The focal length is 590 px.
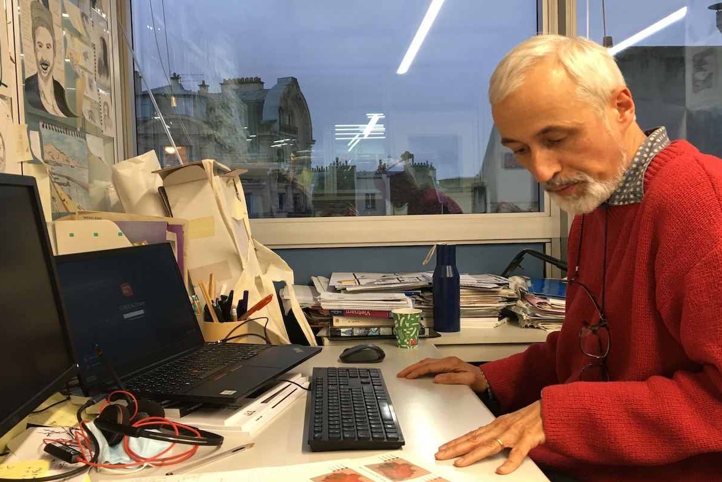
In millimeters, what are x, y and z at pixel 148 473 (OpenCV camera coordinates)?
(-287, 313, 802)

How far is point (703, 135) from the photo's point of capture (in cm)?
214

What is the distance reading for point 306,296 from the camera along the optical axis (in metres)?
1.92

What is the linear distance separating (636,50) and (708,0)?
0.95 feet

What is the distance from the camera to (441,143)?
2299 millimetres

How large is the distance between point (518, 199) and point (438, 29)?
735 millimetres

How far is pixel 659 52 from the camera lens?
86.0 inches

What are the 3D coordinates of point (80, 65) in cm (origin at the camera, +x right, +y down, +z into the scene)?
(-81, -51, 171)

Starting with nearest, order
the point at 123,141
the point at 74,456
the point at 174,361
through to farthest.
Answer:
the point at 74,456 → the point at 174,361 → the point at 123,141

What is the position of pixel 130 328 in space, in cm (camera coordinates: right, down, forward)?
(-46, 18, 119)

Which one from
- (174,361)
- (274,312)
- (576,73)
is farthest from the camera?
(274,312)

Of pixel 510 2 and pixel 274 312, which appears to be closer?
pixel 274 312

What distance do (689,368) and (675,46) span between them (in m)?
1.65

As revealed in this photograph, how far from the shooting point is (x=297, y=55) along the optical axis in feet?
7.43

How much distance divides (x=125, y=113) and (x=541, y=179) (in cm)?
166

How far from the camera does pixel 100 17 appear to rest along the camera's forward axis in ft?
6.26

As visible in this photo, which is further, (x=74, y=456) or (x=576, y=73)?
(x=576, y=73)

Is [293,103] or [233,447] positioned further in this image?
[293,103]

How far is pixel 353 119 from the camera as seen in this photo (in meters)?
2.28

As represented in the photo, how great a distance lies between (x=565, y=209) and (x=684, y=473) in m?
0.50

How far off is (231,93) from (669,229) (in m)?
1.75

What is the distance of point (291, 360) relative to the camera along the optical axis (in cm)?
121

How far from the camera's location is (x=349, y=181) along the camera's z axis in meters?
2.27
